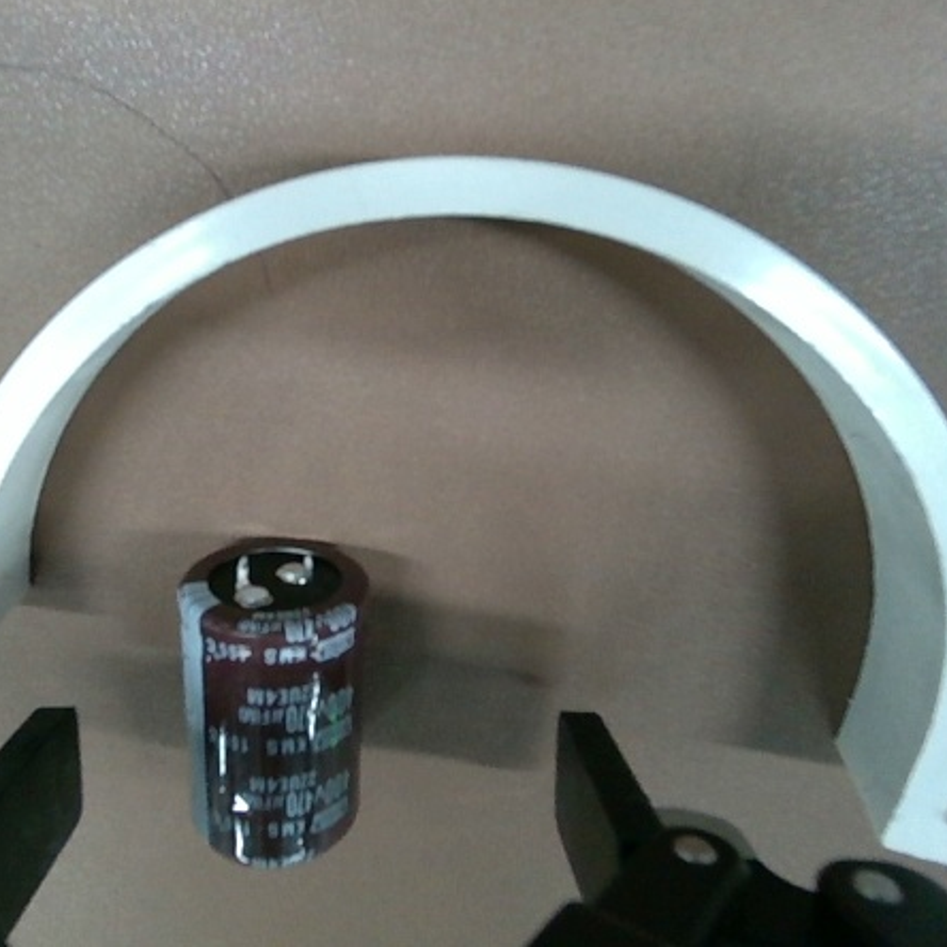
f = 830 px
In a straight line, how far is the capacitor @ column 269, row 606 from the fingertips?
That's about 0.053 meters.
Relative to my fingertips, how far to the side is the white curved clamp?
0.098 meters right, roughly.
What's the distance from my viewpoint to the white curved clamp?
I'd say 0.125 meters.
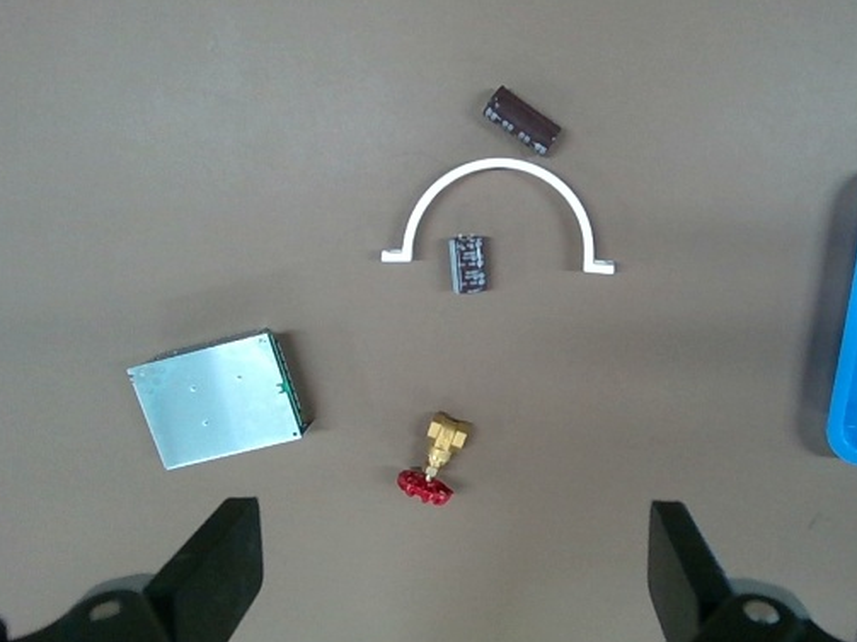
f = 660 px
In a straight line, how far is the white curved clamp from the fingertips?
That's about 0.412 meters.
